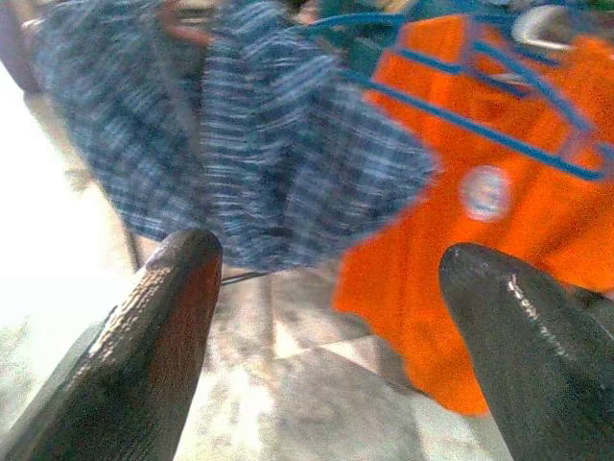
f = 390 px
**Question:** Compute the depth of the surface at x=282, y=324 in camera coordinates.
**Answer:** approx. 0.950 meters

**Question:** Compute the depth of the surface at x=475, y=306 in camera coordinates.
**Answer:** approx. 0.085 meters

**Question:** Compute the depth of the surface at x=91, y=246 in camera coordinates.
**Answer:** approx. 1.025 meters

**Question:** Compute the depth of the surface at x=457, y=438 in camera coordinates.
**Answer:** approx. 0.827 meters

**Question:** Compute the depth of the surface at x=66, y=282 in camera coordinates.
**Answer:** approx. 0.941 meters

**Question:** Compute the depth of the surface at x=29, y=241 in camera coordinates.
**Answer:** approx. 1.007 meters

